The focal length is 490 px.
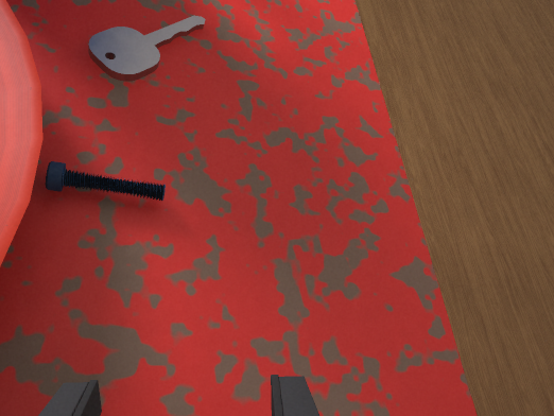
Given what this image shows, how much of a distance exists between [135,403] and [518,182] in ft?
5.522

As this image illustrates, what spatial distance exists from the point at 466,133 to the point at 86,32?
5.312ft

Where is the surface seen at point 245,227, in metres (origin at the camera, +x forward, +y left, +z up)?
(0.173, 0.011, -0.007)

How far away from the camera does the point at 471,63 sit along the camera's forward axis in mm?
1903

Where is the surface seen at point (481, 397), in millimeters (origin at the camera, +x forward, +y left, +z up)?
(1116, -461, -428)

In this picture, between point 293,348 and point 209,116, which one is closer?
point 293,348

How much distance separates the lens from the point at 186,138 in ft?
0.610

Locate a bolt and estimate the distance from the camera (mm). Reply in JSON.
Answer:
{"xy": [72, 179], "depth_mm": 152}

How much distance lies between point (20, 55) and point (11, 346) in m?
0.088

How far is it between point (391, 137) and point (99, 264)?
144 mm

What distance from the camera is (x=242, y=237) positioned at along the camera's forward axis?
0.560 feet

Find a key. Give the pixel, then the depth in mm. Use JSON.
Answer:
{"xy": [136, 48], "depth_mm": 197}

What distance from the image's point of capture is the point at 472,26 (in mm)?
2069

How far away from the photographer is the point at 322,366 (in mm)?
155

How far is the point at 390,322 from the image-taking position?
17.3 cm

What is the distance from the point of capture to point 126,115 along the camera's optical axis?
18.2 centimetres

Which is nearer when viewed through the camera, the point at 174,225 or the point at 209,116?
the point at 174,225

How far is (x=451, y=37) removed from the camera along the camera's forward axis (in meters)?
1.956
